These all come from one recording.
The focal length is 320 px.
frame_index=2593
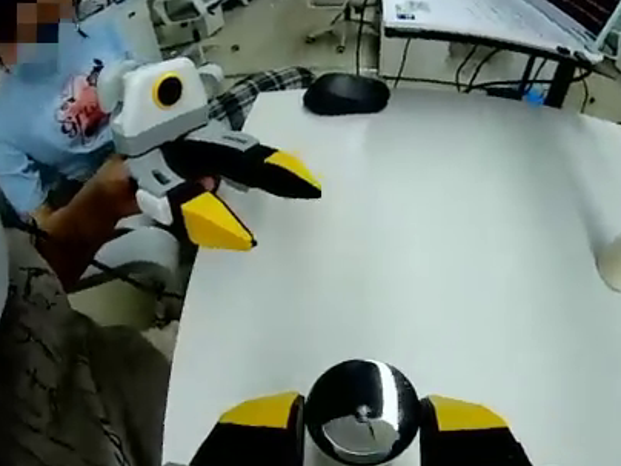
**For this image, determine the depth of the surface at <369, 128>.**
Its depth is about 34.8 centimeters.

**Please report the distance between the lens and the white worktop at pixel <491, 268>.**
Approximately 23.0 centimeters.

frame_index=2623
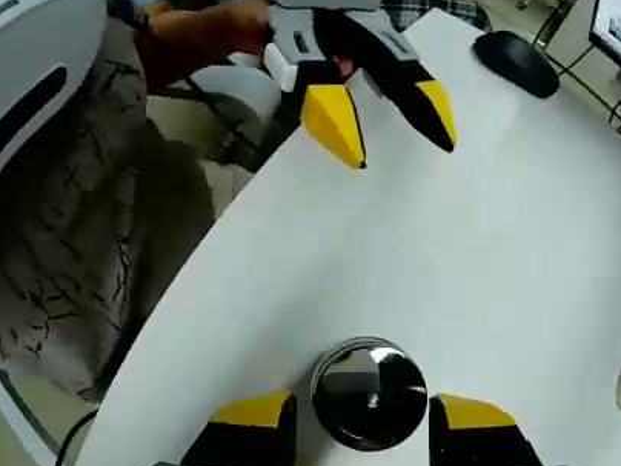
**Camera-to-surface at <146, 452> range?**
18.2 centimeters or so.

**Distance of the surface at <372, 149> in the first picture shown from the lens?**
Depth: 32.5 centimeters.

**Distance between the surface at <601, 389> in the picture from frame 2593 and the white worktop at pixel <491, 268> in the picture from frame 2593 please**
Around 14.4 centimeters, point to point.

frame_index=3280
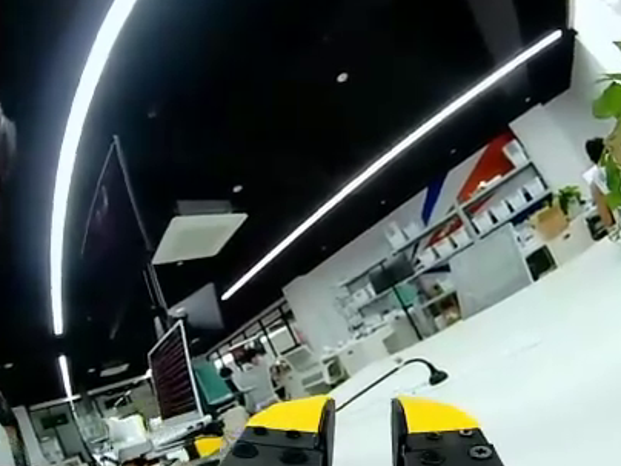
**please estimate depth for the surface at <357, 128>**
Estimated at 350.4 centimeters.

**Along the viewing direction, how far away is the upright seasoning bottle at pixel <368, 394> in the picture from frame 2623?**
It's about 11.1 centimeters away.

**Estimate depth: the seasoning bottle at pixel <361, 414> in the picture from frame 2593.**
10.5 centimeters, roughly.

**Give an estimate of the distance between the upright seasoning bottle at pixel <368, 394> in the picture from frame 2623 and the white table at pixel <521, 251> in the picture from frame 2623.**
About 18.1 centimeters, straight-line.

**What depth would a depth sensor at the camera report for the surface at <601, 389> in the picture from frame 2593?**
It's roughly 15.0 centimeters from the lens.

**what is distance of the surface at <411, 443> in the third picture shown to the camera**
Somewhere near 7.1 centimeters.

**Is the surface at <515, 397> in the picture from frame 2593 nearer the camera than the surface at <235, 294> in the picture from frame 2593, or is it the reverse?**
the surface at <515, 397> in the picture from frame 2593

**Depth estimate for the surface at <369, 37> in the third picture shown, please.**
Depth: 242.5 centimeters.

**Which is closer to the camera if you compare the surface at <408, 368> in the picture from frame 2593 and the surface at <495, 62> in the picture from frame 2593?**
That's the surface at <408, 368> in the picture from frame 2593.

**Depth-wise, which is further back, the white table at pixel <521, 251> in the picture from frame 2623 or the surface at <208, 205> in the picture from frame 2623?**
It would be the surface at <208, 205> in the picture from frame 2623.

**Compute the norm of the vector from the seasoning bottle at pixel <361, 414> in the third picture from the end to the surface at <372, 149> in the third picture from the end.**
Straight line: 27.2 centimeters.

